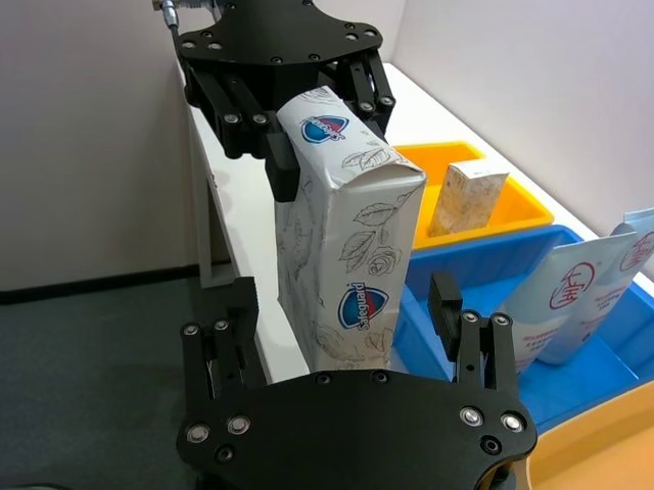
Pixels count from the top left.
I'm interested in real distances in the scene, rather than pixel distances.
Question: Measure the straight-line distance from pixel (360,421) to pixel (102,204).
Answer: Roughly 1.102 metres.

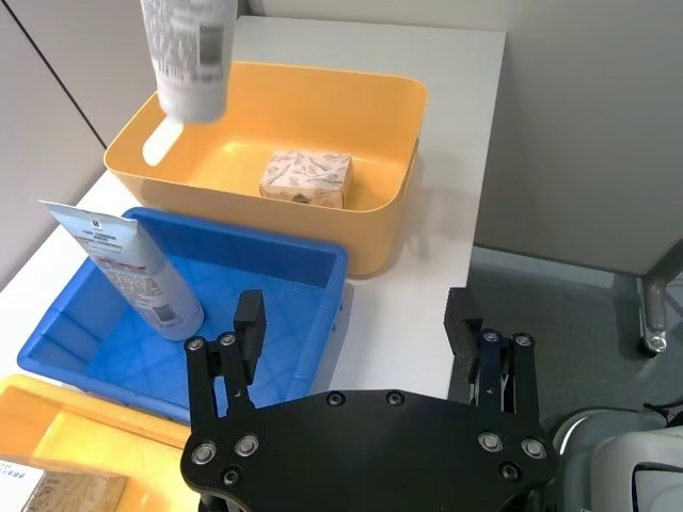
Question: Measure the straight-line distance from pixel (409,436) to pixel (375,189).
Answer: Roughly 0.400 metres.

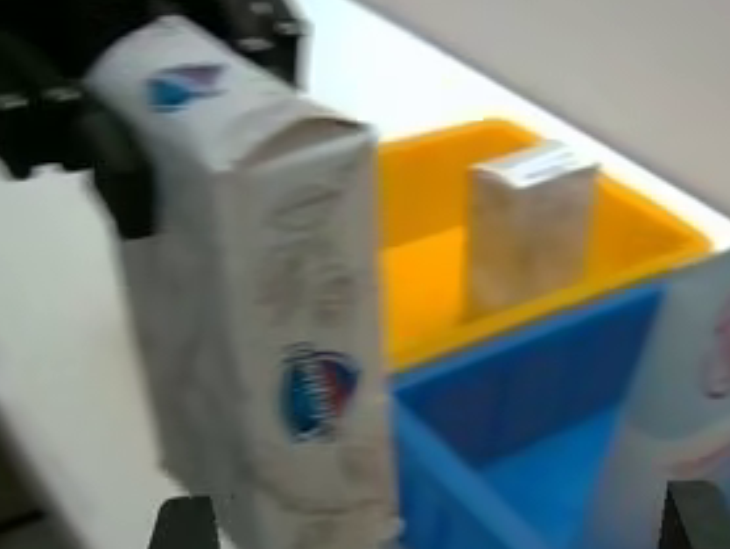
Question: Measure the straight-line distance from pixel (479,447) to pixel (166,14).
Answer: Roughly 0.286 metres.

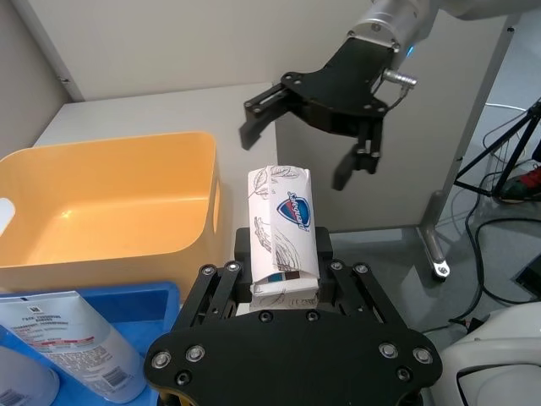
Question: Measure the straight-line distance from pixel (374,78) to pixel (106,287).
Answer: Roughly 0.324 metres.

